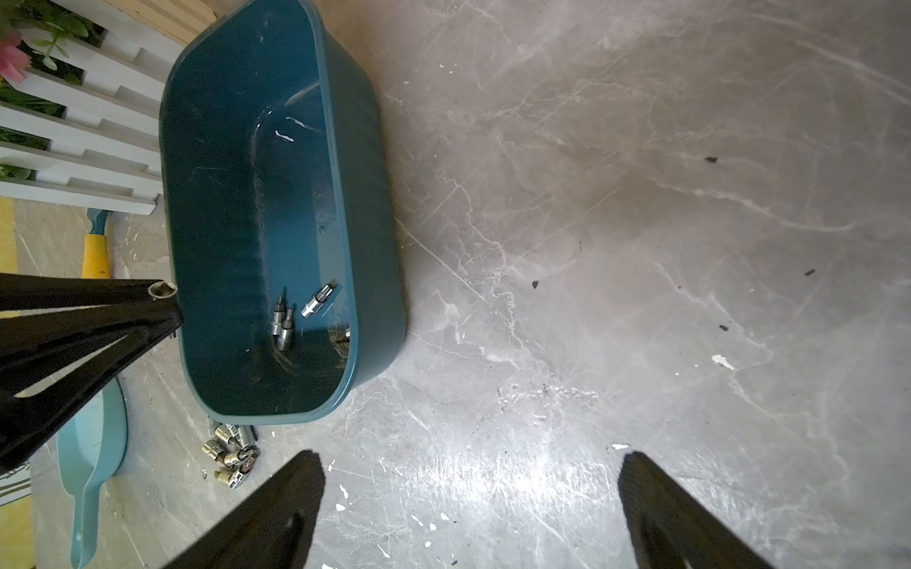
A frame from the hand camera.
(1) Give the horizontal offset in the image from the fingertips to the dark teal storage box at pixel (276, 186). Use inches. Roughly is fine.
Solution: left: 7 in
(2) How far is it, along the gripper's heading, from the fingertips to the dark teal storage box (inches)? Roughly is fine.
Solution: 9 in
(3) Up or down in the image to point at the dark teal storage box?
Solution: up
